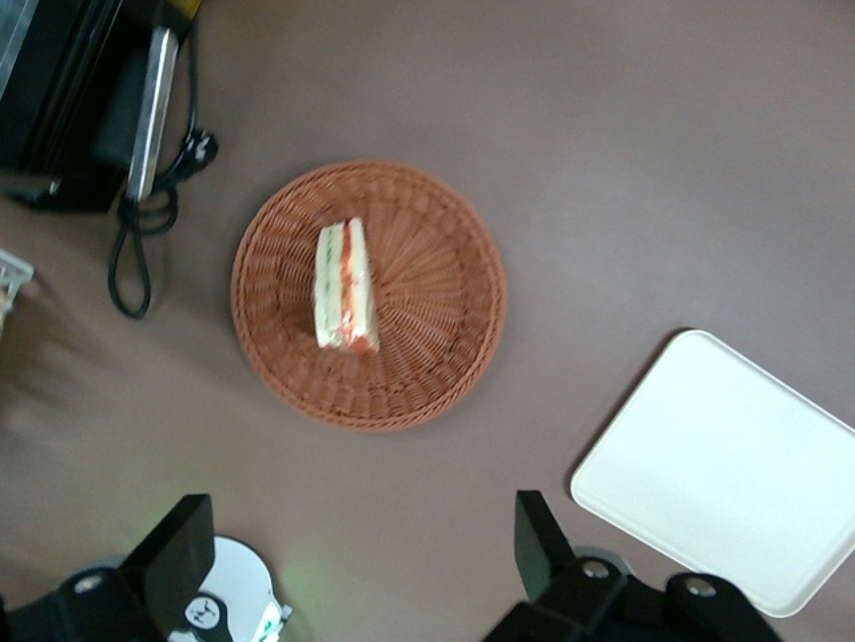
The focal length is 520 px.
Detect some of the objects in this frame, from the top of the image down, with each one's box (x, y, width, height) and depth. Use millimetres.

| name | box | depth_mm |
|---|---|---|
| black toaster oven | [0, 0, 200, 211] | 451 |
| brown wicker basket | [231, 160, 275, 272] | 588 |
| wrapped sandwich | [314, 218, 65, 136] | 501 |
| white plastic part | [0, 250, 35, 86] | 591 |
| white plastic part | [570, 330, 285, 287] | 655 |

